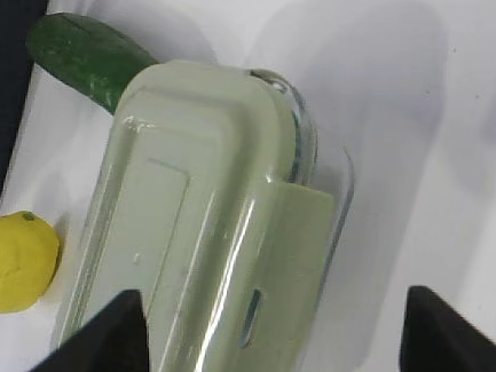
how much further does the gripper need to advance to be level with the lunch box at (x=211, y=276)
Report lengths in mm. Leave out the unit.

48

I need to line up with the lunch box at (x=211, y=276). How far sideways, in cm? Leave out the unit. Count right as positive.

-1.7

